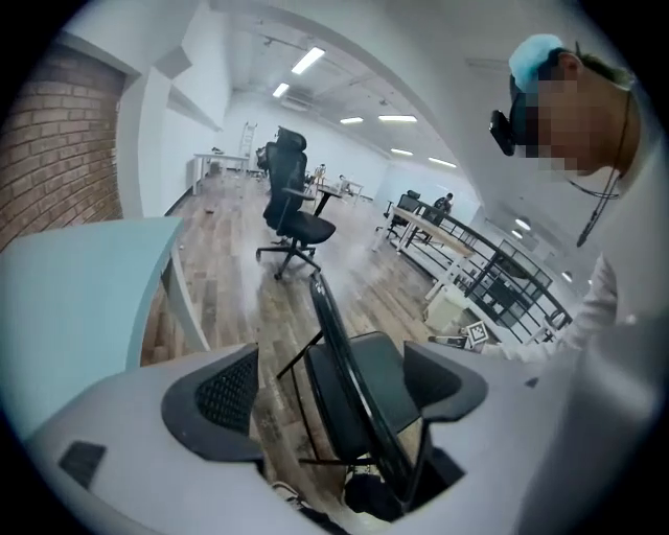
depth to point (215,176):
3.98 metres
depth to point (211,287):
1.02 metres
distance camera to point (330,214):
3.65 metres
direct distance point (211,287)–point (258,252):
0.58 metres
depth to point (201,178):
2.94 metres
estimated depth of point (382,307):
1.50 metres
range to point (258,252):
1.48 metres
